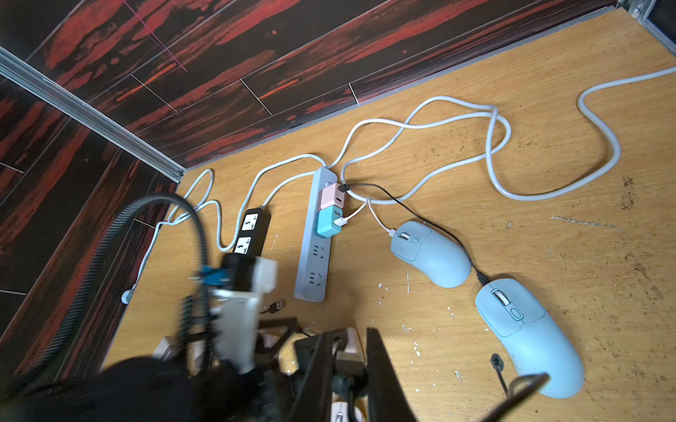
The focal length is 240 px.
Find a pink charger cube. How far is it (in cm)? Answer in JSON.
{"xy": [332, 195], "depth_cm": 39.3}
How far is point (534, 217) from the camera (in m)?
0.31
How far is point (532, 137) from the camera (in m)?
0.36
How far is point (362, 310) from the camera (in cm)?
35.2
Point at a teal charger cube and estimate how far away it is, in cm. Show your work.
Position in the image: (327, 229)
Edge pixels: (328, 237), (330, 206)
Size in the image = sqrt((330 - 328)^2 + (237 - 206)^2) = 31 px
True size: about 4.7 cm
Distance = focal length * true size / size in the image = 240 * 4.7 / 31 = 36.4 cm
